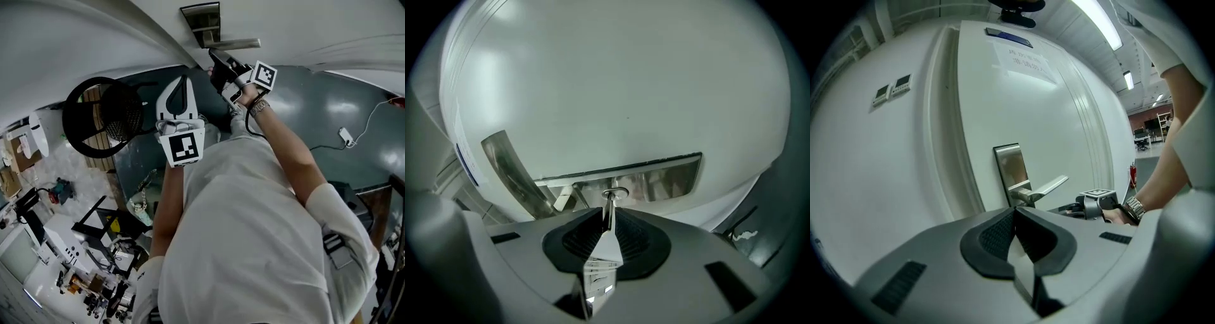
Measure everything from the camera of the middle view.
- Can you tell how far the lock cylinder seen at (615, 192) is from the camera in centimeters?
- 13.7 centimeters.
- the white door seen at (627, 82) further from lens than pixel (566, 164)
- No.
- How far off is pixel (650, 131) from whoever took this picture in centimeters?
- 8.7 centimeters.
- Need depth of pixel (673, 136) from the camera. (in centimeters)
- 8.6 centimeters.
